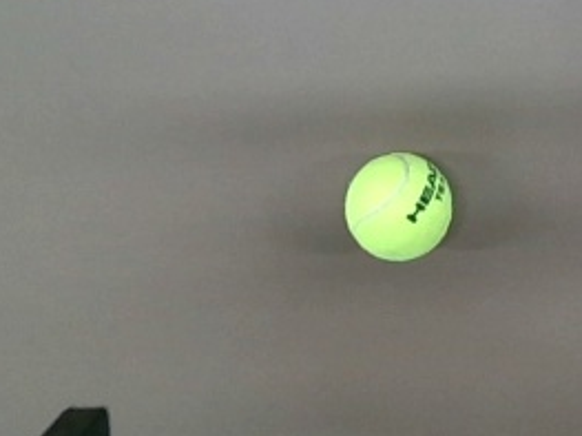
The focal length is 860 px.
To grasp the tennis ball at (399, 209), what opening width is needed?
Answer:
6.4 cm, roughly.
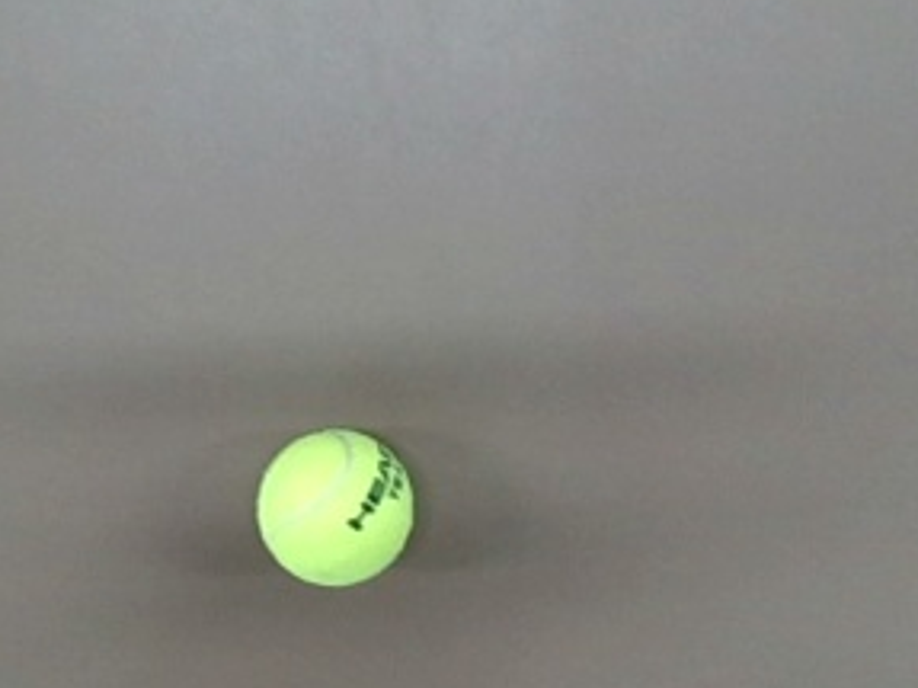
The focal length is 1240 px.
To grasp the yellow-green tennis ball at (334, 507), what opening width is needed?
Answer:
6.4 cm, roughly.
